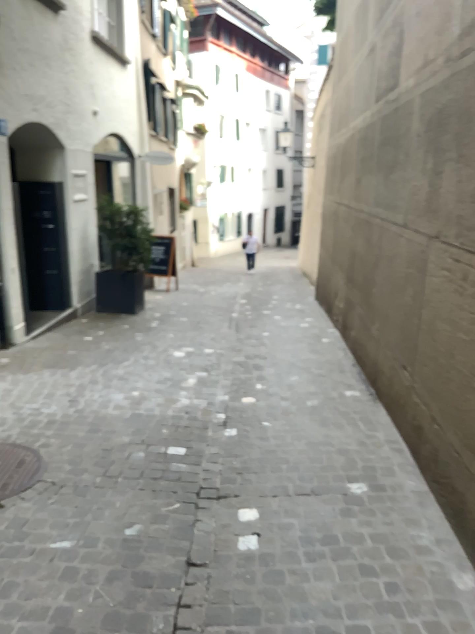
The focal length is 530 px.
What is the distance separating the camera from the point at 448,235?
2617 millimetres

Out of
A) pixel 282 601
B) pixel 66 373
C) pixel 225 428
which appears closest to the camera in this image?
pixel 282 601

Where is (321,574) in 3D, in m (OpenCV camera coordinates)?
(0.34, 1.06, 2.15)

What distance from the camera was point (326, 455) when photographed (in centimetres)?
321

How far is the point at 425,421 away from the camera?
2631 millimetres

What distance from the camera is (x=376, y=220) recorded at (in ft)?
14.0

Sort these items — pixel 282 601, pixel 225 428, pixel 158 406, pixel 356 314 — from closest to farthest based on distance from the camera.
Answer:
pixel 282 601, pixel 225 428, pixel 158 406, pixel 356 314

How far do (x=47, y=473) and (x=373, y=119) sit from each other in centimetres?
358

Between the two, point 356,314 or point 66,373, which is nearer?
point 66,373

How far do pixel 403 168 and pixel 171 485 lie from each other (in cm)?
242

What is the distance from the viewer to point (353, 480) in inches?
114

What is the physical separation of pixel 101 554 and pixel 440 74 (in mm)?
2917

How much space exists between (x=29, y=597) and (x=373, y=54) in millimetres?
4544

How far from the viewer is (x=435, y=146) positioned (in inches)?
113

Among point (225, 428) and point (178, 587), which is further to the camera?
point (225, 428)

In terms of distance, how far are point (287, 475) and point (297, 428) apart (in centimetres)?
66

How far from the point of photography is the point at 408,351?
334 cm

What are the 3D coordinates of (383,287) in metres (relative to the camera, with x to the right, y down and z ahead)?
(1.05, -0.16, 3.82)

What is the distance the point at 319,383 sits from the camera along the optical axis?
4531mm

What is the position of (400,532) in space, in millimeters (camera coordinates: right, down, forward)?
(744, 1007, 2414)

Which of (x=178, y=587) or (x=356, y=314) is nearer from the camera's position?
(x=178, y=587)

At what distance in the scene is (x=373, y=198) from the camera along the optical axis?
4328 millimetres

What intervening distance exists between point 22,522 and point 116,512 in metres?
0.43
